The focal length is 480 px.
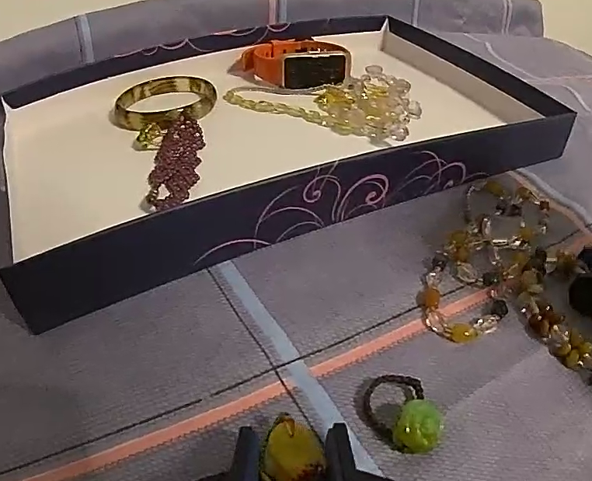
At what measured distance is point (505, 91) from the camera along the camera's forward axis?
0.287 m

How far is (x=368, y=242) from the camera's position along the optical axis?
0.623 feet

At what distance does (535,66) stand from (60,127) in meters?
0.406

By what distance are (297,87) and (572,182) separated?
177 mm

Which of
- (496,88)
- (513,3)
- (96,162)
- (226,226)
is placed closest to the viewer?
(226,226)

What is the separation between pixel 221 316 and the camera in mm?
159

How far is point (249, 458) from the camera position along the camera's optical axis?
10.0 centimetres

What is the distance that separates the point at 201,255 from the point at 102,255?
0.122 ft

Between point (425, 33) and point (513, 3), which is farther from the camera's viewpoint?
point (513, 3)

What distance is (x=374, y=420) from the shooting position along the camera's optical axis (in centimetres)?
13.0

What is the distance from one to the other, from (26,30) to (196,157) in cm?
23.5

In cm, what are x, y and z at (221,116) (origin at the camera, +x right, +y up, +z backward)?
(-4.3, 7.3, -26.9)

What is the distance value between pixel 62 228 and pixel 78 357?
0.072 m

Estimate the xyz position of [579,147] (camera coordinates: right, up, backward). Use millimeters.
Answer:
(188, 70, -276)

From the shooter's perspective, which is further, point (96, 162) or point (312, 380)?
point (96, 162)

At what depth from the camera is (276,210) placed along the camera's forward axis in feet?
0.578

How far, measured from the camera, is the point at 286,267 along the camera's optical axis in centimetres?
17.8

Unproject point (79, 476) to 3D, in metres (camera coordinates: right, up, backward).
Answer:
(-0.061, -0.064, -0.111)

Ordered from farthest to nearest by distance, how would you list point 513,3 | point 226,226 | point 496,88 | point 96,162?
point 513,3 → point 496,88 → point 96,162 → point 226,226

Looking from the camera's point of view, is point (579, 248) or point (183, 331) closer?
point (183, 331)

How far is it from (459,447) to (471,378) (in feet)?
0.086

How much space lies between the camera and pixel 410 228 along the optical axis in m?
0.198

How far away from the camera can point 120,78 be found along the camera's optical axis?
288 mm
